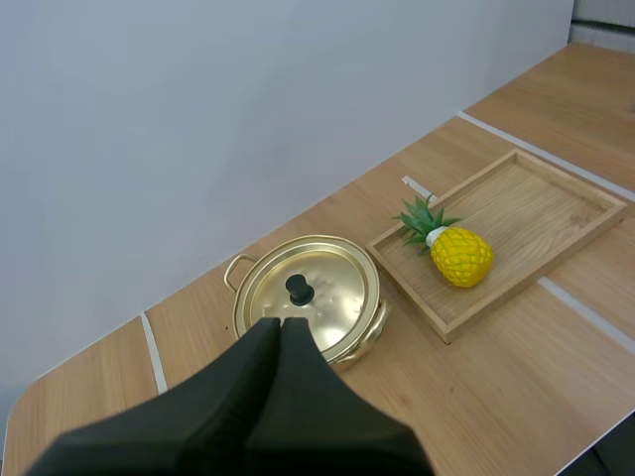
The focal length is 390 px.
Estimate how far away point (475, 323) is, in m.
0.424
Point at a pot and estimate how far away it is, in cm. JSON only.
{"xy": [309, 292], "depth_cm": 42.0}
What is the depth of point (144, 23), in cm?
37.7
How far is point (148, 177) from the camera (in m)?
0.471
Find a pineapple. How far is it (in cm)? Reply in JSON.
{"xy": [458, 254], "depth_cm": 41.4}
